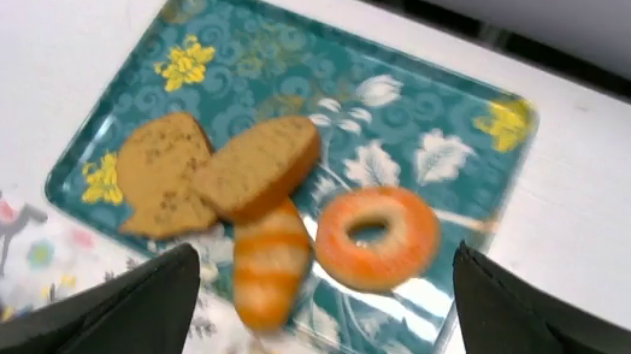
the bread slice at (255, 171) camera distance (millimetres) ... 308
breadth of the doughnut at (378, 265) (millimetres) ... 82
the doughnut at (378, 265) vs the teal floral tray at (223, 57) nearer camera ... doughnut
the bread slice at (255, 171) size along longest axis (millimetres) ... 88
